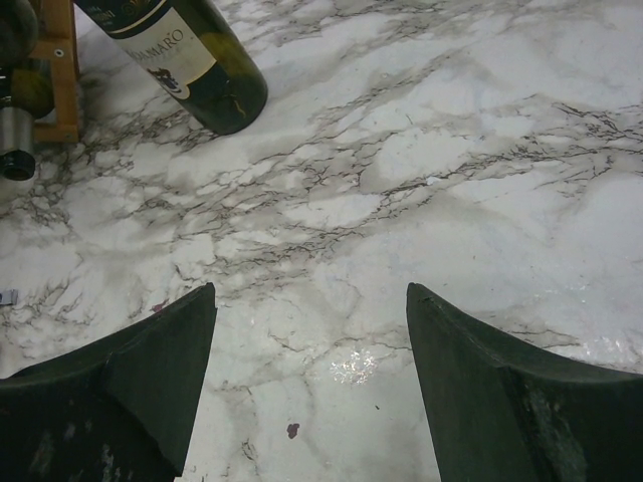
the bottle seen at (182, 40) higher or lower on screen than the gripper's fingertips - higher
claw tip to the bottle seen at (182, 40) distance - 22.6 cm
